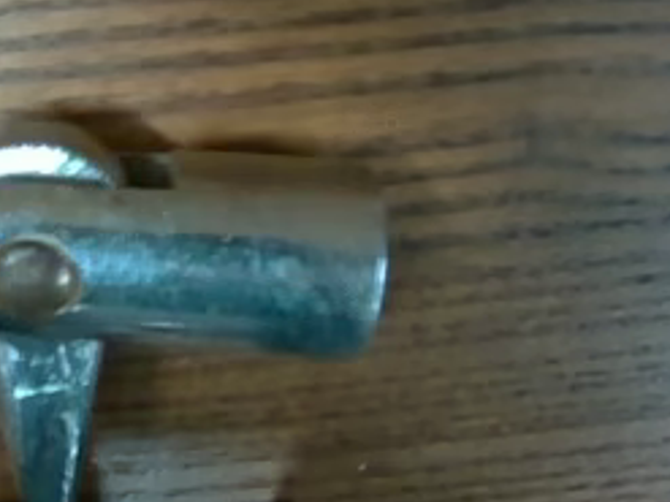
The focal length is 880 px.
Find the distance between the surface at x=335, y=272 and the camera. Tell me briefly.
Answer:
I'd estimate 0.070 metres.
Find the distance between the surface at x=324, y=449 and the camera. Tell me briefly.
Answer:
I'd estimate 0.092 metres.
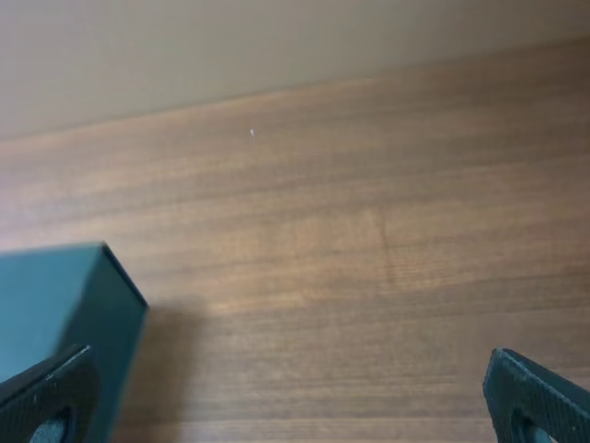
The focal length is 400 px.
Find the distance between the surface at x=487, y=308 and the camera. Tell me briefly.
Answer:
I'd estimate 0.295 metres.
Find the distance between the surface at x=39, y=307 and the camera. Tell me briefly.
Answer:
I'd estimate 0.254 metres.
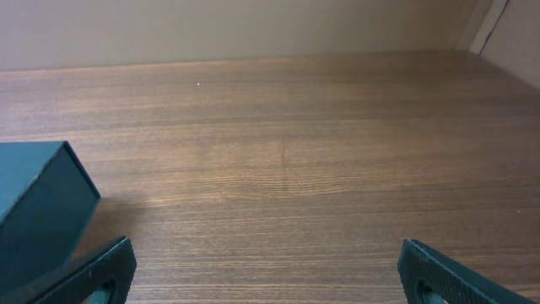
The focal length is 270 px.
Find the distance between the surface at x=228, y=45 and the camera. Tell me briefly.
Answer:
I'd estimate 0.574 metres.
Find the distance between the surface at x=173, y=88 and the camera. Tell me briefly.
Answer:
I'd estimate 0.496 metres.
